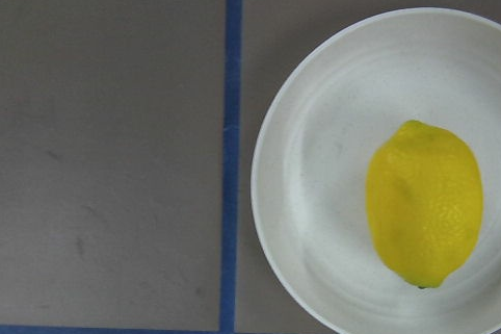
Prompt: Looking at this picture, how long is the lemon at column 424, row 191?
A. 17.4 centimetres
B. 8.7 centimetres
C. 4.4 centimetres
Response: B.

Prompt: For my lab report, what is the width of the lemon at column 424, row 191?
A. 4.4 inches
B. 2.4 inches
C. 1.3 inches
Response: B.

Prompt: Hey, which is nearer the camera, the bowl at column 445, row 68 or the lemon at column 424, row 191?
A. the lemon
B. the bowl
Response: A.

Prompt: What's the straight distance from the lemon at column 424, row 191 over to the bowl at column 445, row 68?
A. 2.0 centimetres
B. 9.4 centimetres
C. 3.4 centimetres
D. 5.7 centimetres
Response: B.

